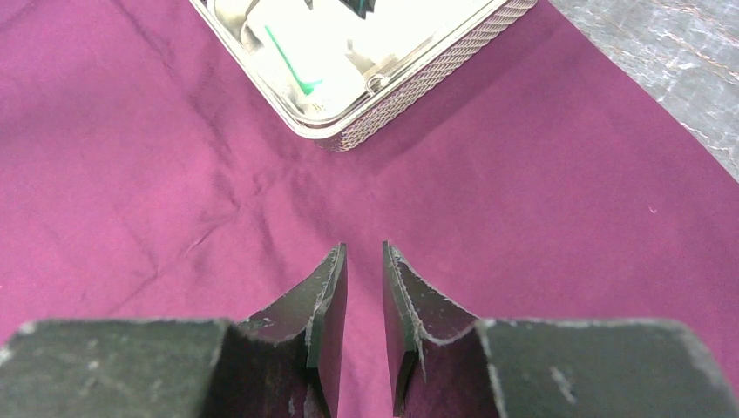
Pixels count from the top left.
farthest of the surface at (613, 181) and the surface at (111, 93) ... The surface at (111, 93).
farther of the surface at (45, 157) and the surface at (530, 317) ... The surface at (45, 157).
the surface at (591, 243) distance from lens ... 28.5 centimeters.
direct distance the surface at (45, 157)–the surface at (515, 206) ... 41.9 centimeters.
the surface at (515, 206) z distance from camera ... 29.5 centimeters.
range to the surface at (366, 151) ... 31.5 centimeters.
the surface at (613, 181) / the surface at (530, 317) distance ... 12.4 centimeters.
